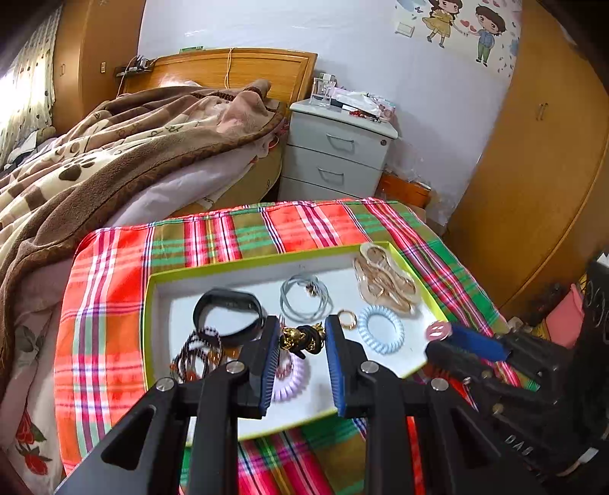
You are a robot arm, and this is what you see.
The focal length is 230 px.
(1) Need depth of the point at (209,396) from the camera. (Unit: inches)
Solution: ~2.4 in
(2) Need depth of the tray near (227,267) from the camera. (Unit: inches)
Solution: ~8.6 in
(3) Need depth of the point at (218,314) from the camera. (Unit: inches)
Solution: ~8.2 in
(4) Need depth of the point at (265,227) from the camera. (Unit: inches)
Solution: ~11.9 in
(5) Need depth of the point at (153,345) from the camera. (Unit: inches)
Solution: ~6.2 in
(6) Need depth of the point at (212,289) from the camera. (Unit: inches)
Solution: ~8.8 in
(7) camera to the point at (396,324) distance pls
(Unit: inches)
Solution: ~9.0 in
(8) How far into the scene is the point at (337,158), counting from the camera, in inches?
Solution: ~32.1 in
